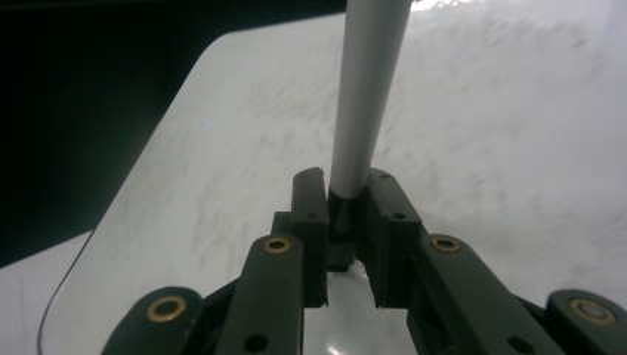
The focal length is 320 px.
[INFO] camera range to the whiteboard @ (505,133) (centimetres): 10.8
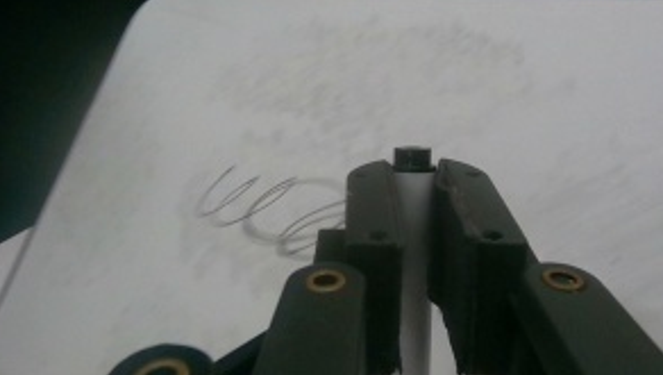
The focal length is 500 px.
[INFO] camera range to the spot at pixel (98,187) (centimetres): 32.8
